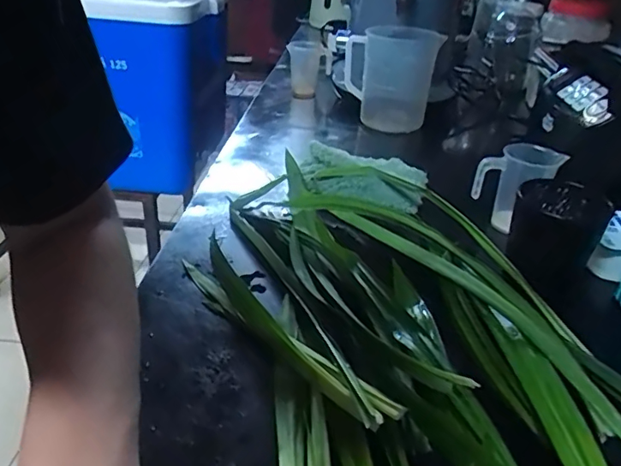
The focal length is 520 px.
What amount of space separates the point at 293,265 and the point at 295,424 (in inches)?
6.11

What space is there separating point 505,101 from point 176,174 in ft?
2.630

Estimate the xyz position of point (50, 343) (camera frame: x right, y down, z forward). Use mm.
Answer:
(-156, 66, 311)

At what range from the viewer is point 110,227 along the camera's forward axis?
1.191 ft

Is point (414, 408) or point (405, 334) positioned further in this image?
point (405, 334)

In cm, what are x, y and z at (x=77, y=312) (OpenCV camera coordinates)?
(-14.1, 4.8, 31.5)

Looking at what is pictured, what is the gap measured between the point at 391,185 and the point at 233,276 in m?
0.226

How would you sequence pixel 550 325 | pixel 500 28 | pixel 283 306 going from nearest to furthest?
pixel 550 325 < pixel 283 306 < pixel 500 28

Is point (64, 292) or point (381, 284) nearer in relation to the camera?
point (64, 292)

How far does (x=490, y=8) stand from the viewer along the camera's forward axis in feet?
3.826

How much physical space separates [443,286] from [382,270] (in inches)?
2.46

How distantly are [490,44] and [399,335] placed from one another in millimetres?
879

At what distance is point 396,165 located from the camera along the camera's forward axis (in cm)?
62.2

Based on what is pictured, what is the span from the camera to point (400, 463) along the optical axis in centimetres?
30.0

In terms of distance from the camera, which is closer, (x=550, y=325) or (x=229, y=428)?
(x=229, y=428)

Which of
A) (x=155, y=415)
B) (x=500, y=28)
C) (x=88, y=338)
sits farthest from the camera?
(x=500, y=28)

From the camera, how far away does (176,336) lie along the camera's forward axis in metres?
0.399

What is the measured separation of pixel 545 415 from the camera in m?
0.318

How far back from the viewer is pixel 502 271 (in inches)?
17.08

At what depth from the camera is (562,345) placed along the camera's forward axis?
1.212 feet

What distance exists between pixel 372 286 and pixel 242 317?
113 millimetres

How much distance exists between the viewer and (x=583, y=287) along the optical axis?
51.8 centimetres

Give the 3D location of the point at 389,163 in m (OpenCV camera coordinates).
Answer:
(0.095, -0.084, 0.627)
